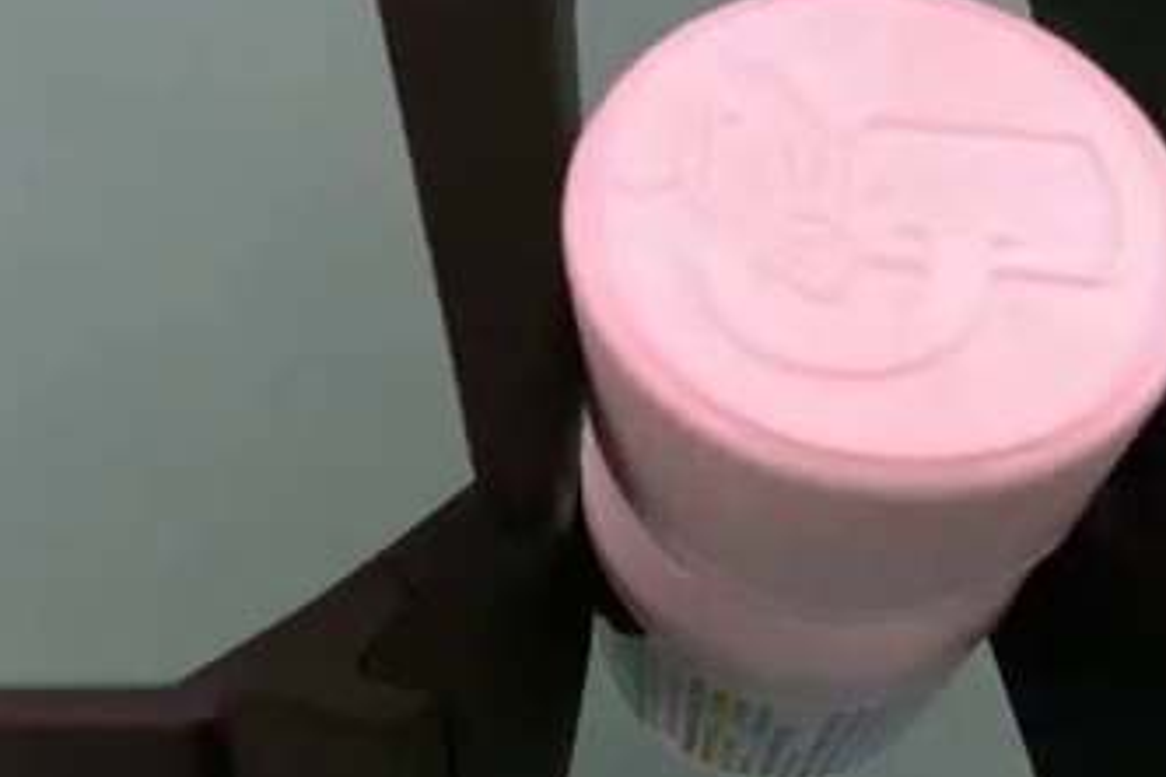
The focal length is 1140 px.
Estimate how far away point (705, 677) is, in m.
0.079
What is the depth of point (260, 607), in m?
0.166
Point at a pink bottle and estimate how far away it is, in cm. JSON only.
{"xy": [884, 222], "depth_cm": 6.0}
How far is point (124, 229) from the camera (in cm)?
21.2
